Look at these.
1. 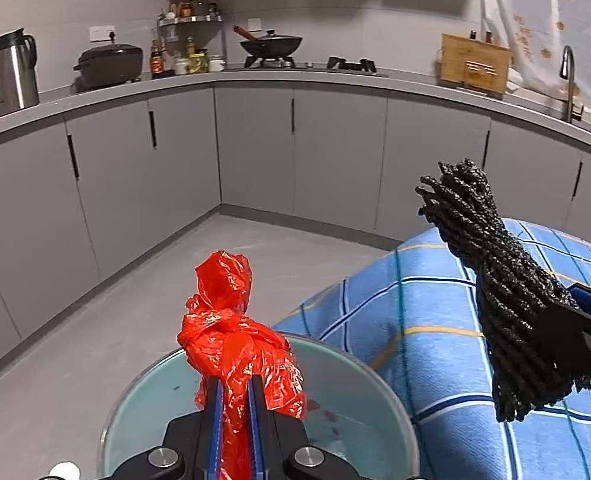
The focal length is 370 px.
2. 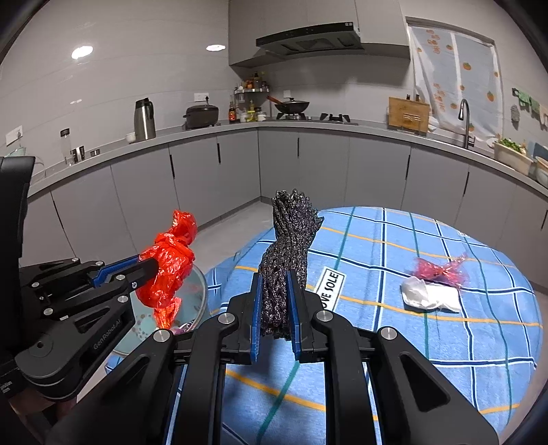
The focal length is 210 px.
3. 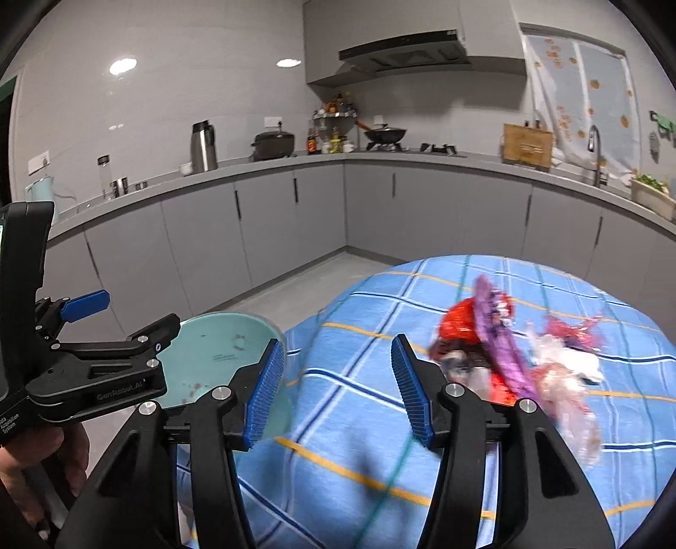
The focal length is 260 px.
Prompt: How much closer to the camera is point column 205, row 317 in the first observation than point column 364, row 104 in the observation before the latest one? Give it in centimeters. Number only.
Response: 140.3

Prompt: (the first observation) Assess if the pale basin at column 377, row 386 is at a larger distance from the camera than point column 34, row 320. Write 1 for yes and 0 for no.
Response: 0

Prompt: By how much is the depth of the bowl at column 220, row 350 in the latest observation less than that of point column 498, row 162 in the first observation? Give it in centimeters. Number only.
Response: 90.1

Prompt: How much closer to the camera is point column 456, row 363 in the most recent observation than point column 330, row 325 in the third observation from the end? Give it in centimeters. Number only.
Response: 22.7

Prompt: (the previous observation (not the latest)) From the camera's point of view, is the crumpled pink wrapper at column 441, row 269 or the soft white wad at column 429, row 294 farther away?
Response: crumpled pink wrapper

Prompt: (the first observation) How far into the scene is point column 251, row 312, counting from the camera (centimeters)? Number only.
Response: 126.3

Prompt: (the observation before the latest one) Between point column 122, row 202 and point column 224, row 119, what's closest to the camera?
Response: point column 122, row 202

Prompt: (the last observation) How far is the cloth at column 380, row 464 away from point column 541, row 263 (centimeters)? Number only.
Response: 142.4

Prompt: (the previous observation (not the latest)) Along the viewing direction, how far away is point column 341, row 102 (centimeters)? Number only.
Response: 166.6

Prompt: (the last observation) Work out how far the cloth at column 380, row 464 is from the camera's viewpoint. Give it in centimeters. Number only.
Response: 15.4

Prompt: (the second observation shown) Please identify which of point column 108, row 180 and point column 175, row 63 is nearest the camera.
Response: point column 108, row 180

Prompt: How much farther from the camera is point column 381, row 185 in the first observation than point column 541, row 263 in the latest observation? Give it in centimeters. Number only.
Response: 48.9

